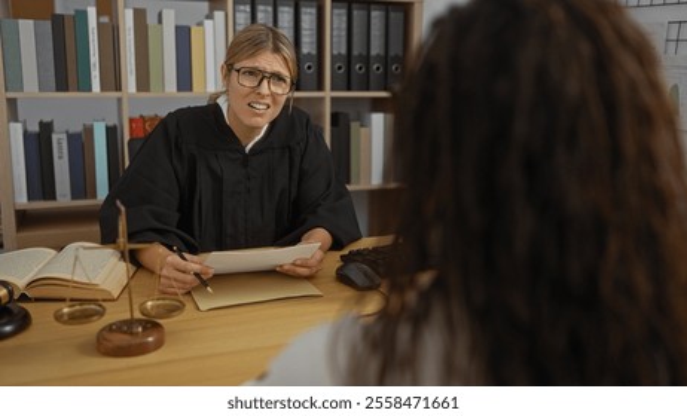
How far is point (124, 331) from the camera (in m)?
0.950
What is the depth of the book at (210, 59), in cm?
231.4
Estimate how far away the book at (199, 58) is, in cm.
230.7
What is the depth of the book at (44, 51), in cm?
213.3
